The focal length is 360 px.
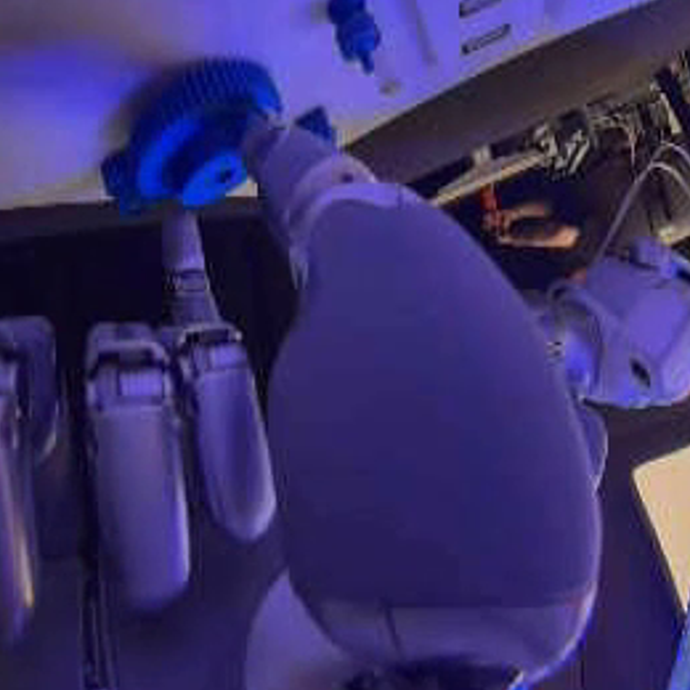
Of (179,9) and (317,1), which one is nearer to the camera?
(179,9)

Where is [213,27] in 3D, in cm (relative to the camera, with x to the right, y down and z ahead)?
(-3.5, -7.1, 7.9)

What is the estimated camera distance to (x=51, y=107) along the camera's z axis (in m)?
0.070

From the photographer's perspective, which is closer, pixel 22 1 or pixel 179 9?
pixel 22 1

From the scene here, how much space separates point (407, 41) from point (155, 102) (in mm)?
104

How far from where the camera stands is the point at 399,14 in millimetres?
108

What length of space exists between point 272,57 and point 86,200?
109 millimetres

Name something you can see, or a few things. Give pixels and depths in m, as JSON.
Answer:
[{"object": "gear", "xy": [195, 131], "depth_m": 0.102}]

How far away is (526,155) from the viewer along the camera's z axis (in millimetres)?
1294

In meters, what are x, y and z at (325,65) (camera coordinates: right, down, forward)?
(-0.005, -0.091, 0.128)

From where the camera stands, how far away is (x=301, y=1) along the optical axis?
0.085 m

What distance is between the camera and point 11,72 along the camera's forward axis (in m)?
0.050

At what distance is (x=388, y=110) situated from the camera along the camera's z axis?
0.689 feet

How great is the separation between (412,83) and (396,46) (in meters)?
0.053

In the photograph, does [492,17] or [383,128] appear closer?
[492,17]

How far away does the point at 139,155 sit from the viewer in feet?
0.332

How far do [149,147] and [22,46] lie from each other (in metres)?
0.053

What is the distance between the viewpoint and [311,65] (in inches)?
4.84
